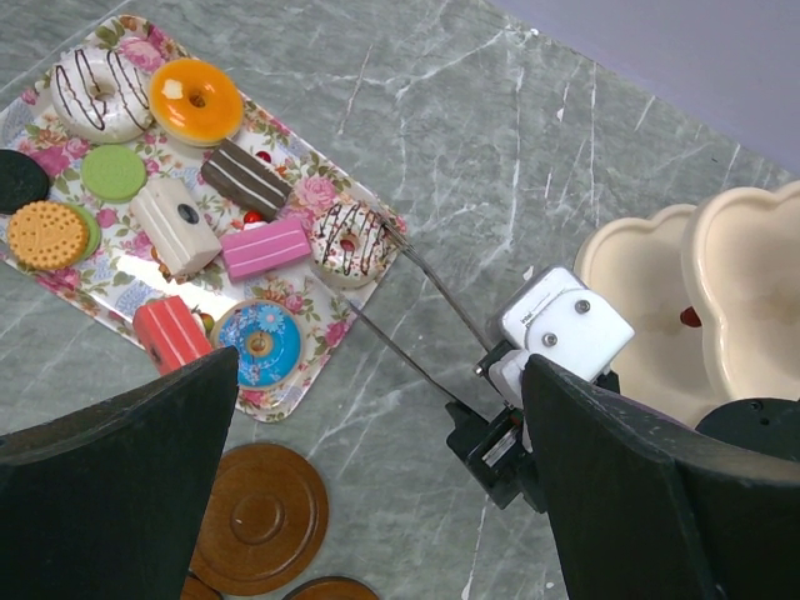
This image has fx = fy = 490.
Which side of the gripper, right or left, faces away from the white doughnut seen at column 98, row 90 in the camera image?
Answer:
right
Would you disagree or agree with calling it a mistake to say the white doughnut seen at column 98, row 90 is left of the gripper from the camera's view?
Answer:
disagree
